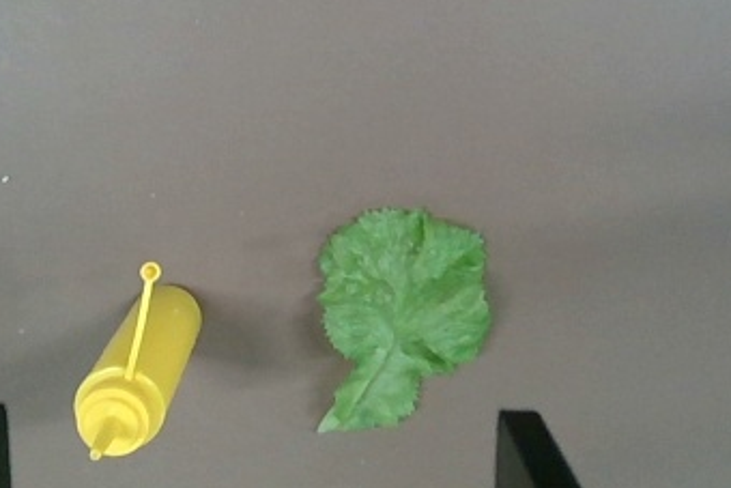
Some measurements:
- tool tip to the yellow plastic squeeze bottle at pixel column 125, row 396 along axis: 9.8 in
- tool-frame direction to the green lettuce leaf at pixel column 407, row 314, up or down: Down
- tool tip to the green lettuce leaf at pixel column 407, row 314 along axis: 15.0 in
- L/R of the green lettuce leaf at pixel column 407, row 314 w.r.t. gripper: Right
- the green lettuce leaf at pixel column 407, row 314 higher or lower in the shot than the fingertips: Higher
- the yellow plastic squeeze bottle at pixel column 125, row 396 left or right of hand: Left
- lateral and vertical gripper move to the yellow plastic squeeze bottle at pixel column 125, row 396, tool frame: Left 3.3 in; down 4.2 in
